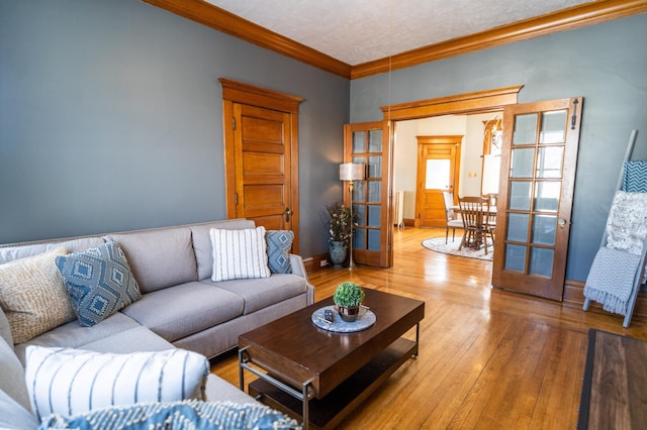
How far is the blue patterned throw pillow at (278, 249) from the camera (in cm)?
305.1
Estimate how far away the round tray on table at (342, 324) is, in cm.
197.7
